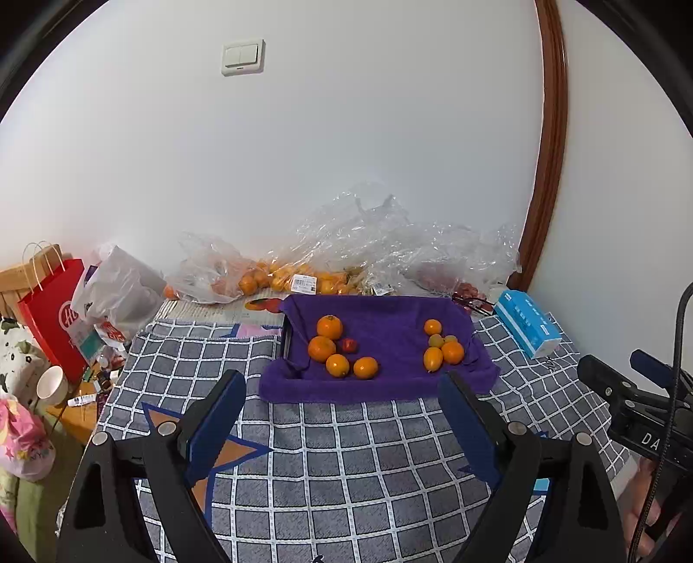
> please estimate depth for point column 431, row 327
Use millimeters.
460
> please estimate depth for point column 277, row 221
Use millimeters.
568
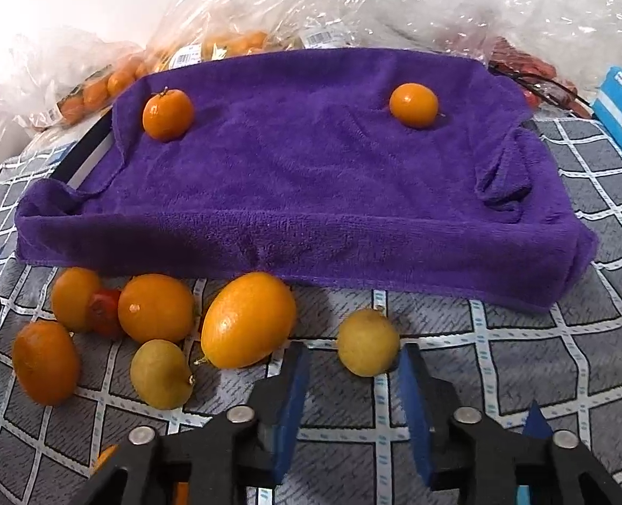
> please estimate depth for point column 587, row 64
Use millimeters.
242
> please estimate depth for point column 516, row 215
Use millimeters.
141
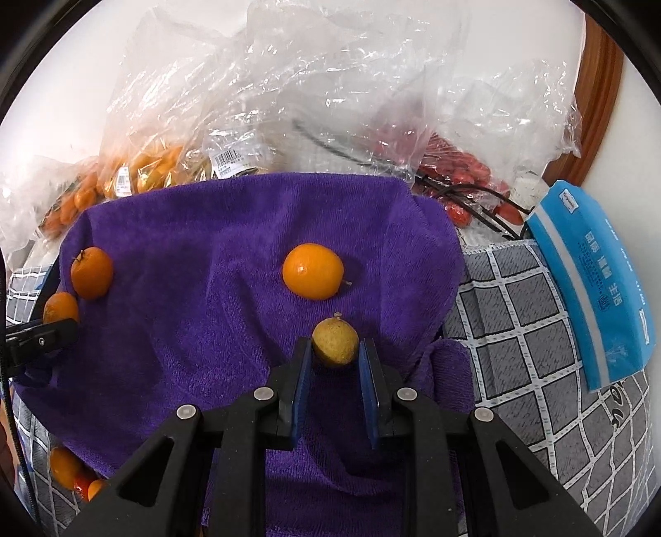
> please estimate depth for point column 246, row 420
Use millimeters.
63
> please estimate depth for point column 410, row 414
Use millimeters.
69
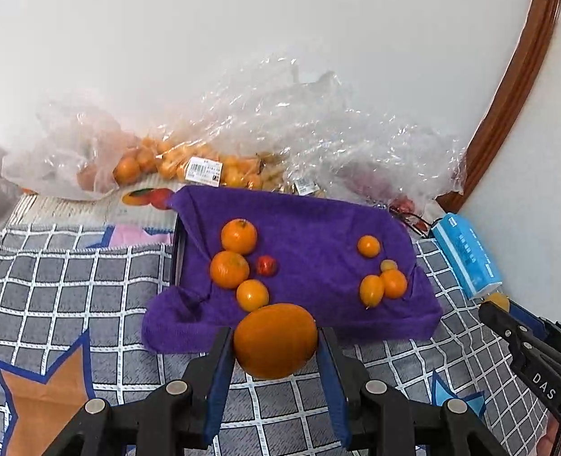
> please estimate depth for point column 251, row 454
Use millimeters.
175
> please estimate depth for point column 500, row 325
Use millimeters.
150
